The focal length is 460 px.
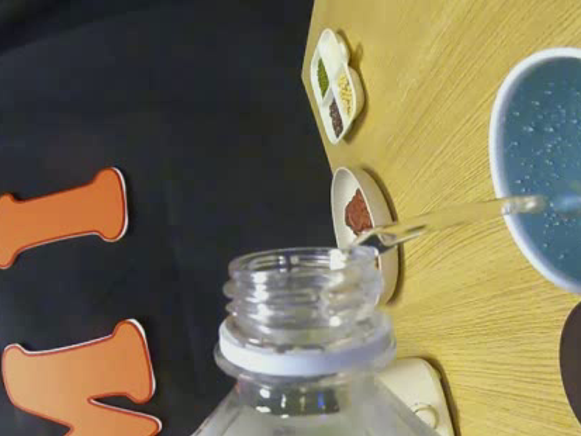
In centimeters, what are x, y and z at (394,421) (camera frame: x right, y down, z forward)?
(2.1, 4.5, 8.1)

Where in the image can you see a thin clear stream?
[476,214]

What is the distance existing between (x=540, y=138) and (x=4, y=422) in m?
0.914

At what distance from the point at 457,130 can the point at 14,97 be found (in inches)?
39.17

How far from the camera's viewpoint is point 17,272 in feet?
2.489

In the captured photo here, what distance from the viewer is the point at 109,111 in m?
0.885

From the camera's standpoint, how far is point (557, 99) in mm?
131

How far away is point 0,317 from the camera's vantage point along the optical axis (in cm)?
72.8

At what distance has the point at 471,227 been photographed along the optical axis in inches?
13.46

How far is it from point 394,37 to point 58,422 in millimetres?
817

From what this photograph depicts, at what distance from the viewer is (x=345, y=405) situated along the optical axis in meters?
0.078

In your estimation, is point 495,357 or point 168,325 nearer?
point 495,357

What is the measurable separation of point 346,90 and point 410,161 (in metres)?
0.168

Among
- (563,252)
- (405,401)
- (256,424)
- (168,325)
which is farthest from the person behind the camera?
(168,325)

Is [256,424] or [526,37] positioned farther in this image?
[526,37]

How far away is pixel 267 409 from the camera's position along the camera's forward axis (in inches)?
3.11

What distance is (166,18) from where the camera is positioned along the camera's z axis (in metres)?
0.979

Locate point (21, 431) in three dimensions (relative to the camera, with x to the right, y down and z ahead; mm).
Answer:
(-504, 398, 650)
